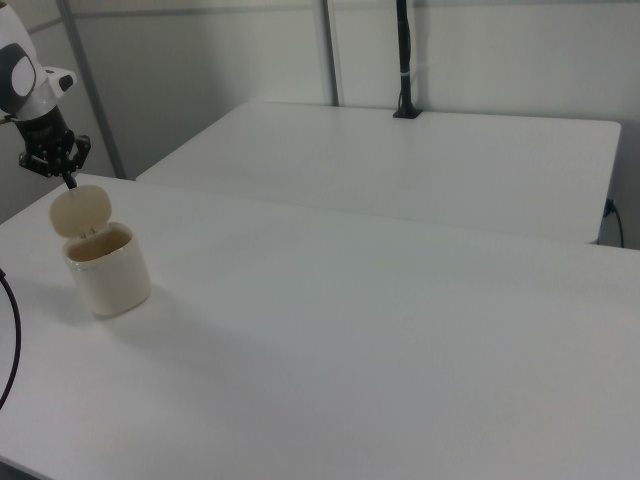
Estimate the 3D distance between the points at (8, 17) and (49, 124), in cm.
18.4
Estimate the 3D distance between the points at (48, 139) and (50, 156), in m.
0.052
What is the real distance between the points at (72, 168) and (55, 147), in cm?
5.7
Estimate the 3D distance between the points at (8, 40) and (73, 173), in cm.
29.1
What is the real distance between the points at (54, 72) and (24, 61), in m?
0.134
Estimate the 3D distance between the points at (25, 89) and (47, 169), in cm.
23.4
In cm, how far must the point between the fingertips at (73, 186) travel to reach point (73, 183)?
1.9
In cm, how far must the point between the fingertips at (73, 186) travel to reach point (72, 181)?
2.3
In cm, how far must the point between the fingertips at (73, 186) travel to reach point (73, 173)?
3.6
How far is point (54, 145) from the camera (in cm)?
107.9
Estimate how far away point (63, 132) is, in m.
1.058
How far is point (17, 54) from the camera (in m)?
0.894
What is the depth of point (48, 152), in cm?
107.5
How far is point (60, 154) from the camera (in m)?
1.088
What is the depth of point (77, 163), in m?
1.118
